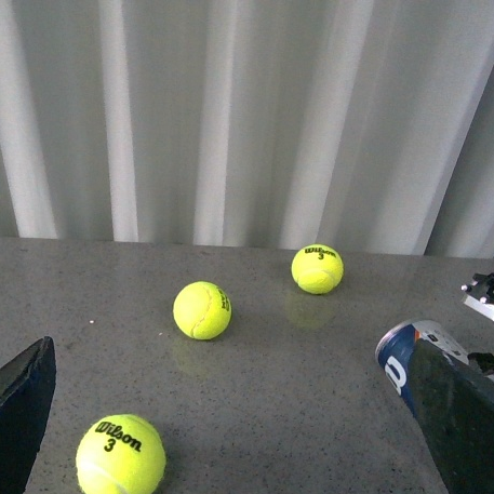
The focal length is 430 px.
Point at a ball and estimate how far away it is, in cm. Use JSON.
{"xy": [121, 462], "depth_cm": 31.0}
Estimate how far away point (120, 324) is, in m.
0.53
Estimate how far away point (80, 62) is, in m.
0.57
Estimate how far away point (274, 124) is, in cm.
61.1
